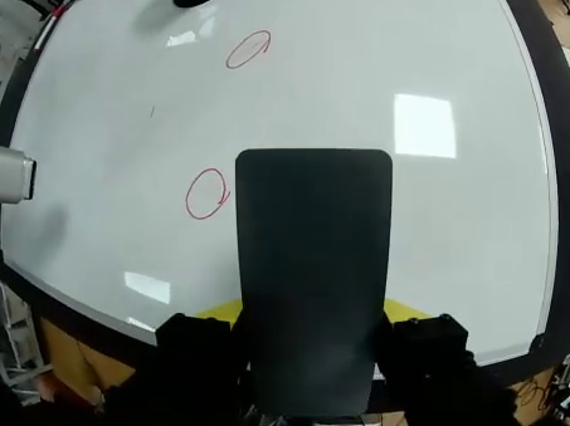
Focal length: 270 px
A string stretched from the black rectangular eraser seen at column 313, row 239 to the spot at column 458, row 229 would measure 7.1 inches.
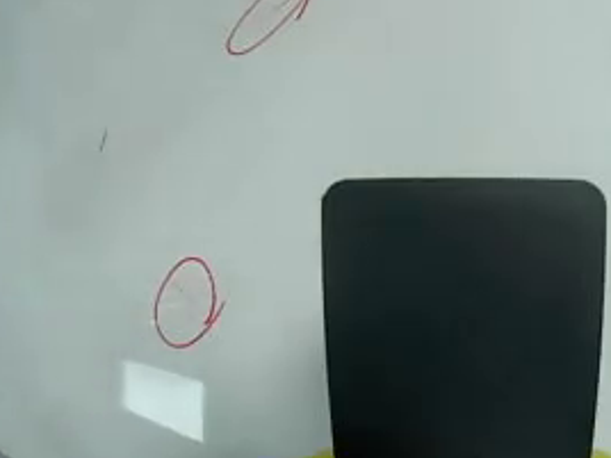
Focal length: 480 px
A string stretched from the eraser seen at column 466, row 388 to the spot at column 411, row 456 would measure 0.7 inches.
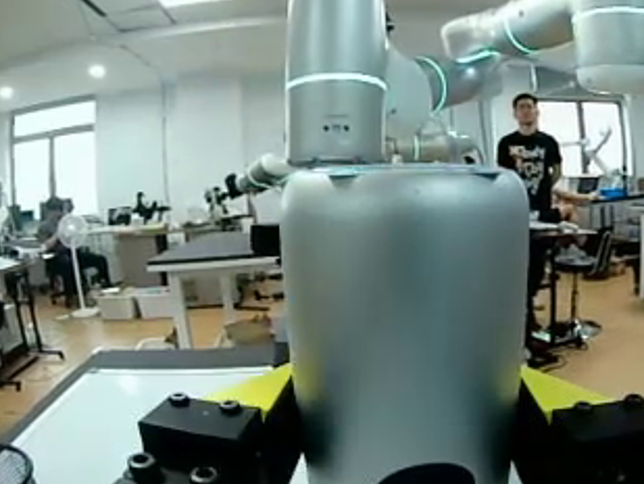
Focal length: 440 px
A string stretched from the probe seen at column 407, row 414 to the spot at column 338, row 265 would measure 1.2 inches.
